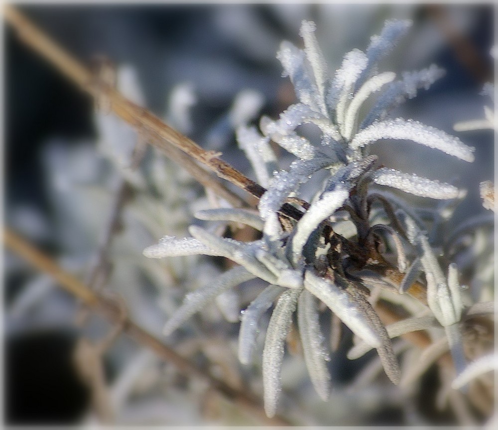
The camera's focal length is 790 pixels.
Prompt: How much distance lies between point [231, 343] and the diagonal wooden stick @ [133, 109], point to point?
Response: 69 millimetres

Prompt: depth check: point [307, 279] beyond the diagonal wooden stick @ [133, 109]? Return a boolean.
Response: false

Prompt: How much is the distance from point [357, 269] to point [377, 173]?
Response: 17 millimetres

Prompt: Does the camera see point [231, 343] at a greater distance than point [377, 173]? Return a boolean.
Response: true

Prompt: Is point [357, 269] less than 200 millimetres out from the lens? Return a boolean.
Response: true

